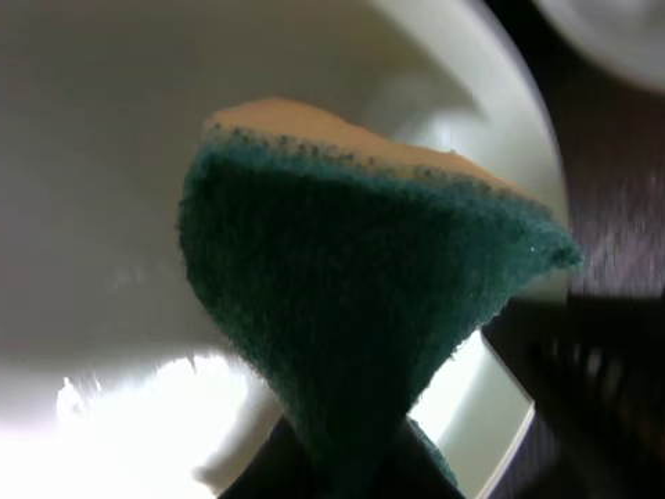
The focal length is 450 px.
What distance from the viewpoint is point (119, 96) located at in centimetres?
7.8

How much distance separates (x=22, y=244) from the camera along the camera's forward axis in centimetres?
8.0

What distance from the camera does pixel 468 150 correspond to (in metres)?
0.11

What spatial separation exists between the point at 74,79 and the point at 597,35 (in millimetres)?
125

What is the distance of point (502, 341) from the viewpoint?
0.408 feet

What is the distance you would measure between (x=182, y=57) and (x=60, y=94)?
21 millimetres

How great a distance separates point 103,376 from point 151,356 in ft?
0.03

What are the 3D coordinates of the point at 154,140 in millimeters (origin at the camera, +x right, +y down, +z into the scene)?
(-33, -20, 83)

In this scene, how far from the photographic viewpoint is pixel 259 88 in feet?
0.28

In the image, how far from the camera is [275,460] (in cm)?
6.3

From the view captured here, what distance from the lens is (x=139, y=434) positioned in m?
0.10

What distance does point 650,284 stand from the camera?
0.580 feet

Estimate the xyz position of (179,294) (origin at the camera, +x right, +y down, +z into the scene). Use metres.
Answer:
(-0.032, 0.010, 0.096)

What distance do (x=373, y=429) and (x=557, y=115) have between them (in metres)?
0.10

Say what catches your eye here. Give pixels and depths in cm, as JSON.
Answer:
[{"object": "sponge", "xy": [353, 277], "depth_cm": 6.3}, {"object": "plate", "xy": [35, 165], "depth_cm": 7.7}]

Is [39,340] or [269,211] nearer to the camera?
[269,211]

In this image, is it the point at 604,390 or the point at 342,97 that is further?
the point at 604,390

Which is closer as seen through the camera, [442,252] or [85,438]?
[442,252]
